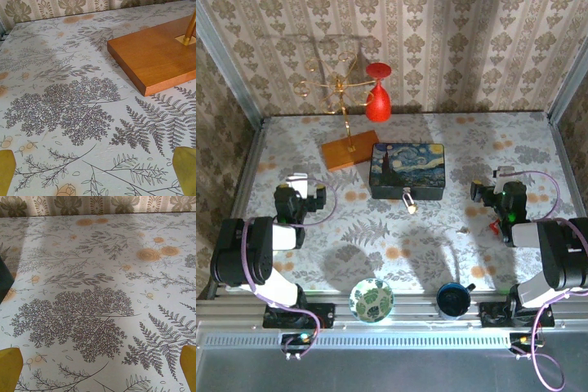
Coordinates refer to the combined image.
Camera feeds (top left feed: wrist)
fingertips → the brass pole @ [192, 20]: 22.9 centimeters
